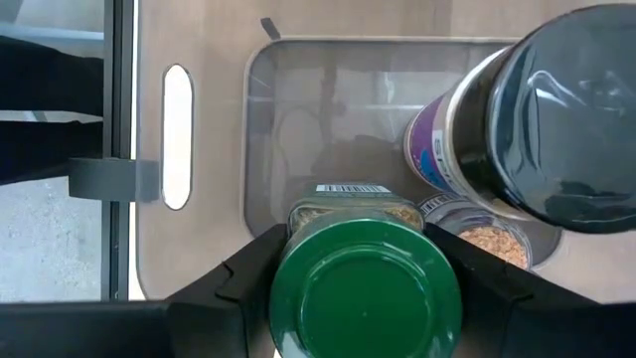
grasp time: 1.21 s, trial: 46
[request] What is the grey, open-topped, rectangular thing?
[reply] A plastic bin
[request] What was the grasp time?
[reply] The grasp time was 1.21 s.
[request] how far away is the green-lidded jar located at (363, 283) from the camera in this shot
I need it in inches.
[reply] I'd say 2.6 inches.
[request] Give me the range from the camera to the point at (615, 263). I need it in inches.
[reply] 6.5 inches from the camera.
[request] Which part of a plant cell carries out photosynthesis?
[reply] The chloroplast
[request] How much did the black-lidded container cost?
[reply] The photo doesn't show what the black-lidded container cost.
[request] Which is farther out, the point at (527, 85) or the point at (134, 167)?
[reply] My answer is the point at (134, 167).
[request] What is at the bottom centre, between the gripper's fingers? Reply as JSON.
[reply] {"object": "jar with a green lid"}
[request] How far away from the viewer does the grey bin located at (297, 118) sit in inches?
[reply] About 7.2 inches.
